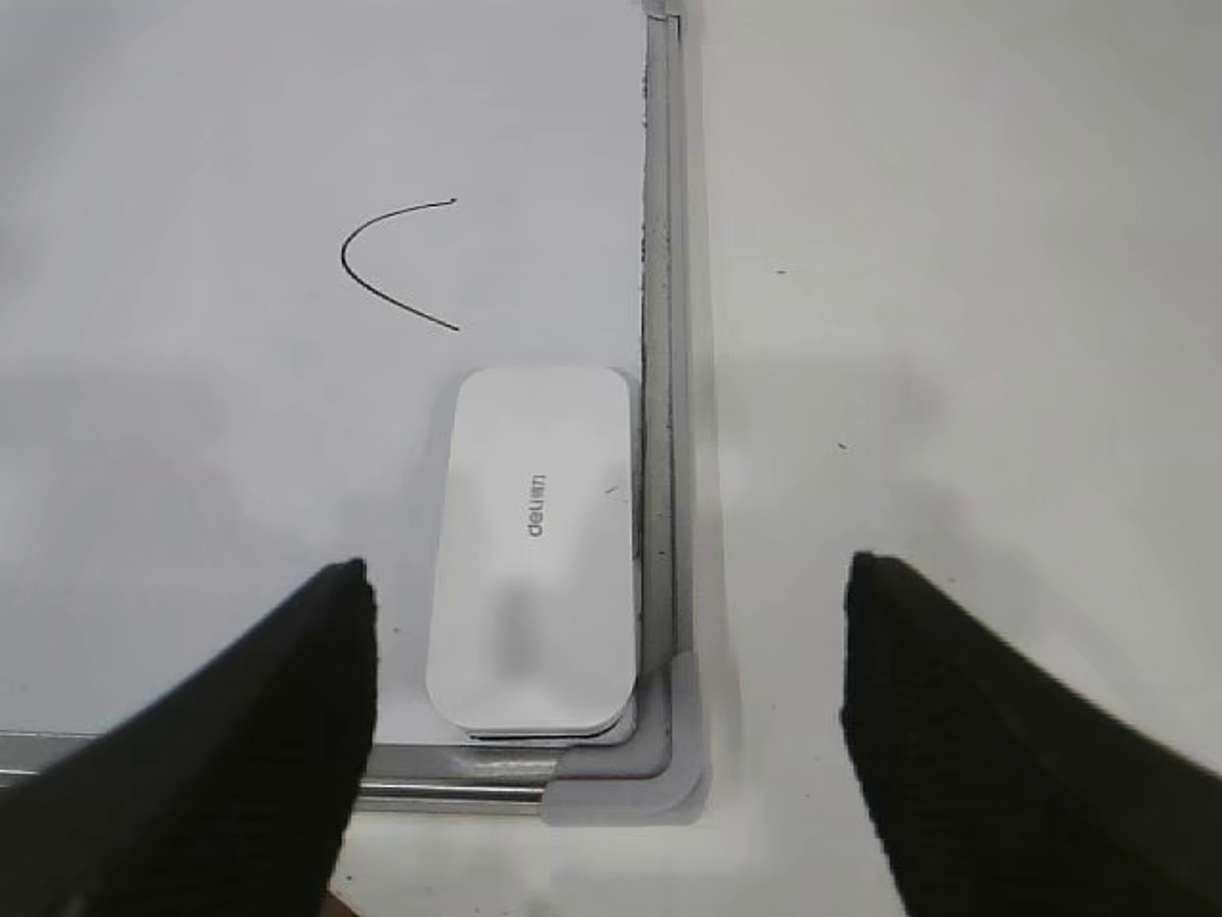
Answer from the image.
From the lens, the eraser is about 0.292 meters away.
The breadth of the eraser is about 0.061 meters.
